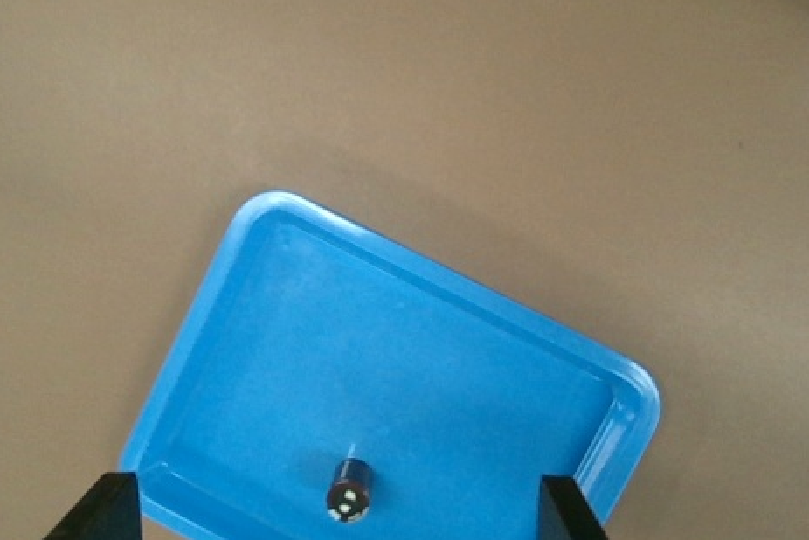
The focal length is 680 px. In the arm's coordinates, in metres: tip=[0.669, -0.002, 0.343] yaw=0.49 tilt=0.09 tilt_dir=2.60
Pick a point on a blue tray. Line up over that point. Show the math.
Blue tray: pixel (411, 336)
Going straight down, the gripper lands at: (391, 333)
Error right in the picture ≈ 0.016 m
Error up in the picture ≈ -0.003 m
Picture right, in the arm's axes = (cos(yaw), sin(yaw)) = (cos(0.49), sin(0.49)) = (0.882, 0.471)
Picture up, in the arm's axes = (-sin(yaw), cos(yaw)) = (-0.471, 0.882)
Move = error right × picture right + error up × picture up = 0.016 × (0.882, 0.471) + (-0.003) × (-0.471, 0.882) = (0.016, 0.005) m
Goal = tip + move = (0.669, -0.002) + (0.016, 0.005) = (0.685, 0.003) m
Distance to move = √(0.016² + 0.005²) = 0.017 m
Lined up before moving (within 0.02 m)? 0.017 < 0.02, so yes
